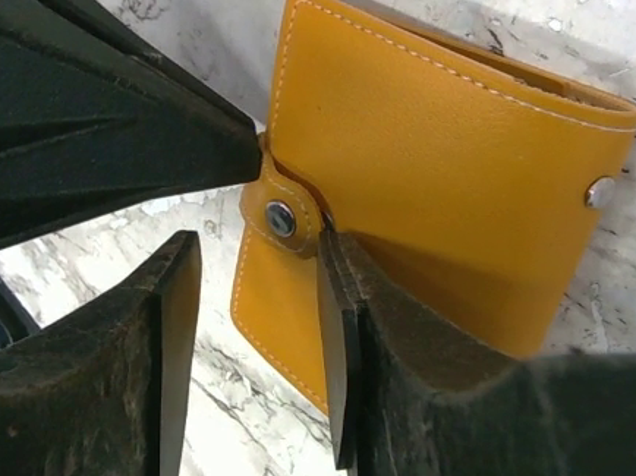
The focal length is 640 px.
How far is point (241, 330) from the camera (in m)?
0.187
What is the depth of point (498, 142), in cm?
11.7
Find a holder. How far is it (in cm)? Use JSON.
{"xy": [457, 176], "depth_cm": 12.4}
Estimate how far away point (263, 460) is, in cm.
22.8
